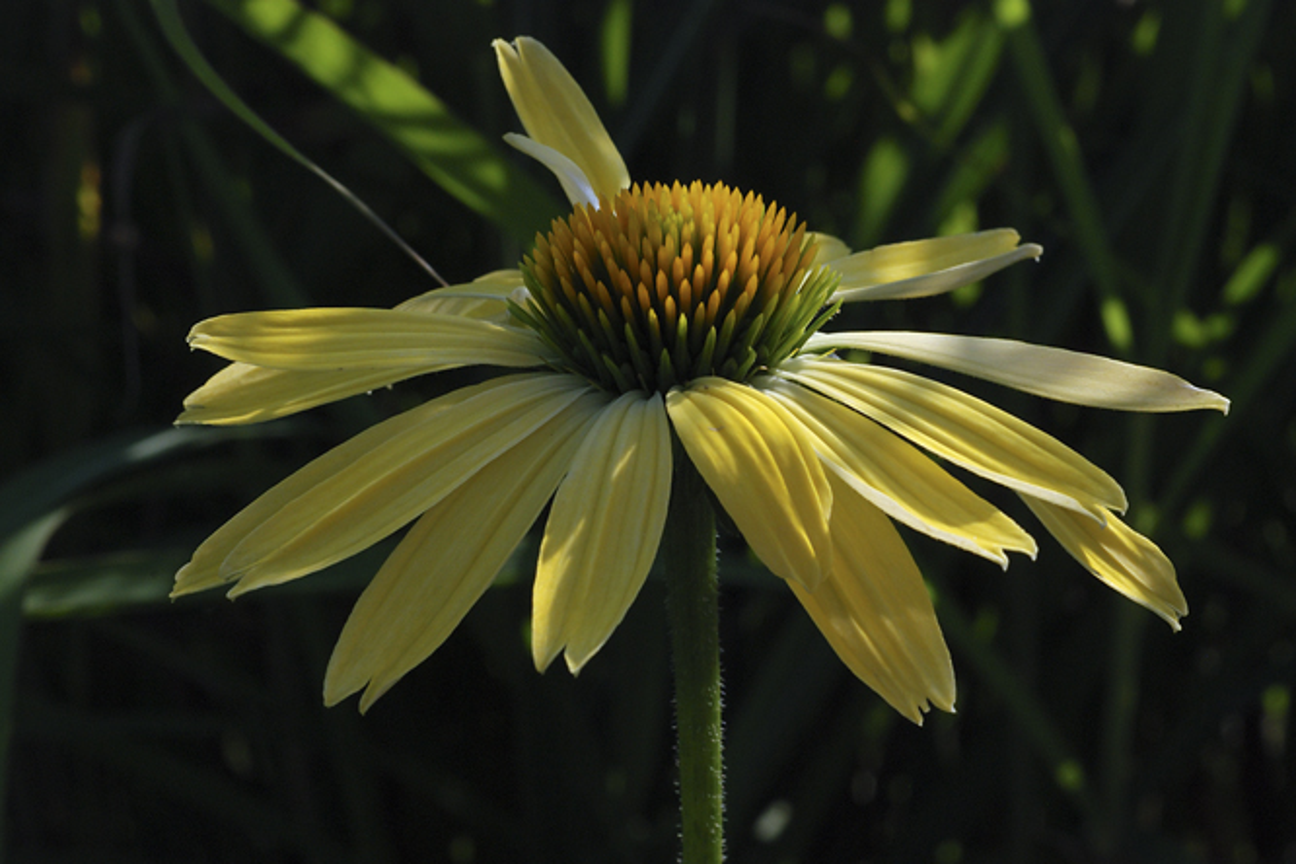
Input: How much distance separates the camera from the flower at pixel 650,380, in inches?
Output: Around 5.7 inches.
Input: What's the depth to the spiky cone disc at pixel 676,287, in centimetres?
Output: 14.7 centimetres.
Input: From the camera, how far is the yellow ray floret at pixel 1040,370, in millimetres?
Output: The yellow ray floret at pixel 1040,370 sits about 139 millimetres away.
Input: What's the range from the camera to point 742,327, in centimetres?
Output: 14.8 centimetres or so.
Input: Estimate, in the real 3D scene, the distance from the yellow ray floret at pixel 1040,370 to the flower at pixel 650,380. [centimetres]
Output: Looks like 3.4 centimetres.
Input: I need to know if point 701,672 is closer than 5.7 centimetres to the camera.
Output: No.
